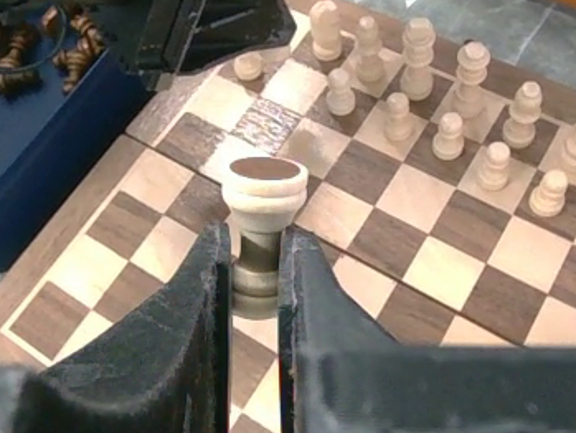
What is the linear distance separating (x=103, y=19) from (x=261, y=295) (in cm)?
17.5

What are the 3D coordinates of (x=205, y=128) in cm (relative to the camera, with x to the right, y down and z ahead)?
(-4.7, -5.0, 40.0)

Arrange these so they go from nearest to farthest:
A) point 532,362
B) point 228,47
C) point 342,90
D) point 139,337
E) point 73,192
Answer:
point 532,362, point 139,337, point 228,47, point 342,90, point 73,192

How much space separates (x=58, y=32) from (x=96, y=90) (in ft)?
0.354

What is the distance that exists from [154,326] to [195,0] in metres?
0.195

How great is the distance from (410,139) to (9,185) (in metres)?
0.210

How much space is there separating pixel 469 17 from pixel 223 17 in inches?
8.25

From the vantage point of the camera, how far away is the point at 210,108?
0.405 meters

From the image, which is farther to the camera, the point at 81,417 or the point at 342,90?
the point at 342,90

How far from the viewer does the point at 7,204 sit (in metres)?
0.370

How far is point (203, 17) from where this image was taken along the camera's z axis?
0.291 meters

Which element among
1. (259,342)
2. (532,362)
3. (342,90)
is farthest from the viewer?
(342,90)

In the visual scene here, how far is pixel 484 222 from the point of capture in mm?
354

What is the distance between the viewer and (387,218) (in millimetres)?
361

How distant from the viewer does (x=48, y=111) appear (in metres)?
0.450

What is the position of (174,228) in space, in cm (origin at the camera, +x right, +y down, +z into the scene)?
(-5.9, 0.6, 37.5)

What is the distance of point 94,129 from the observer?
15.83 inches

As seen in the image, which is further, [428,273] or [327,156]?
[327,156]

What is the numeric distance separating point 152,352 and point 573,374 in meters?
0.059

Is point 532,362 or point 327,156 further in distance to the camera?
point 327,156

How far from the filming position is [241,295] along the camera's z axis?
0.141 metres

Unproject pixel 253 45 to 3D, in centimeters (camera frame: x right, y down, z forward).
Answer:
(-1.6, -7.9, 32.8)

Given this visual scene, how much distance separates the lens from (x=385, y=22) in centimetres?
41.8
